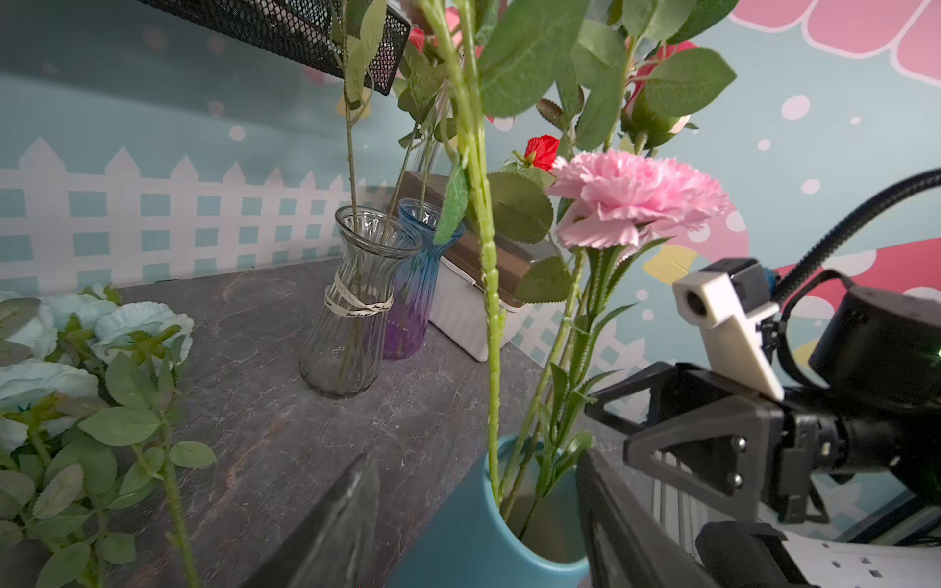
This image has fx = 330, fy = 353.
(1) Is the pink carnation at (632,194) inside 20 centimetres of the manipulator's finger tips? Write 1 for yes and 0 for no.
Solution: 1
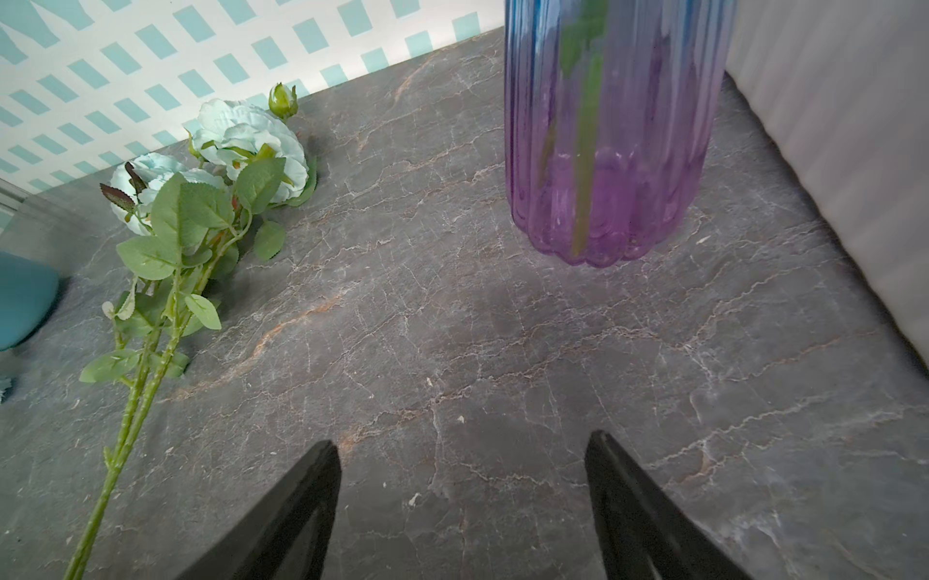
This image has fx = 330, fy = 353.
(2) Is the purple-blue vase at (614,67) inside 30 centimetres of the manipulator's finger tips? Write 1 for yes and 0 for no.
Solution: 1
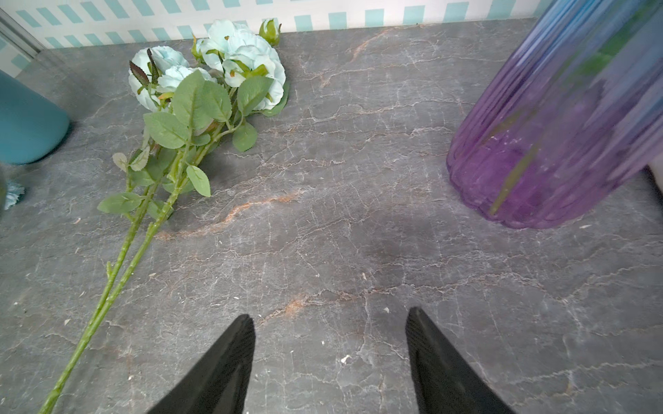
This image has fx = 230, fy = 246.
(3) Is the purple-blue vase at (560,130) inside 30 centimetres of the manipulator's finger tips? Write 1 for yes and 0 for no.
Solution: 1
